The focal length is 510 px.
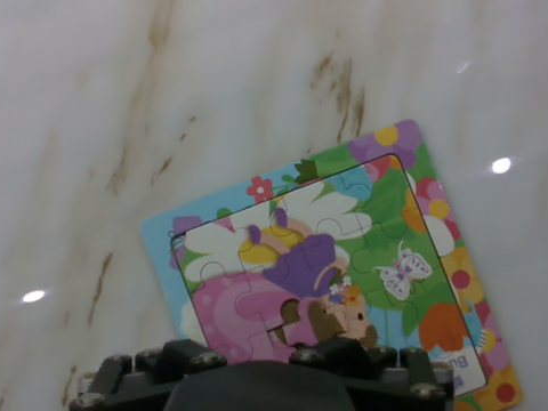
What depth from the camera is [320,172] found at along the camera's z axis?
25.6 cm

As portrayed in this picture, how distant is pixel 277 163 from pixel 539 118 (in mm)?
130

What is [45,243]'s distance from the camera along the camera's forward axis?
0.869ft

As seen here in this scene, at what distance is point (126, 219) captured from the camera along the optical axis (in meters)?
0.263

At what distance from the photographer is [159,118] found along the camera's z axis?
26.3 centimetres

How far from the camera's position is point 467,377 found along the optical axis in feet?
0.830

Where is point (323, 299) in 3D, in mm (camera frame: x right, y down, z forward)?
(25, 47, 255)

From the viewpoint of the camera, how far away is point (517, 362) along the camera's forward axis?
256 mm

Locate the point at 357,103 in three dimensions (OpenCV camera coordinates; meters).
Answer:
(0.042, -0.051, 0.260)

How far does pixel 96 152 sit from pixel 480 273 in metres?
0.202

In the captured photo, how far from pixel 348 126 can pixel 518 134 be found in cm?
8.3

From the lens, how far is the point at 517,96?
256 mm

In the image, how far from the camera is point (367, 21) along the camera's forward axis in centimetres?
25.9

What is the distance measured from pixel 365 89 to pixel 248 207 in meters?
0.084

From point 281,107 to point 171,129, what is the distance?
5.7cm

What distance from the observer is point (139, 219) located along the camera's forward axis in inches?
10.36

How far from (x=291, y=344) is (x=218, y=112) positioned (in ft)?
0.401

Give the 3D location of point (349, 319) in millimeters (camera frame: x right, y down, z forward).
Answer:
(37, 56, 255)
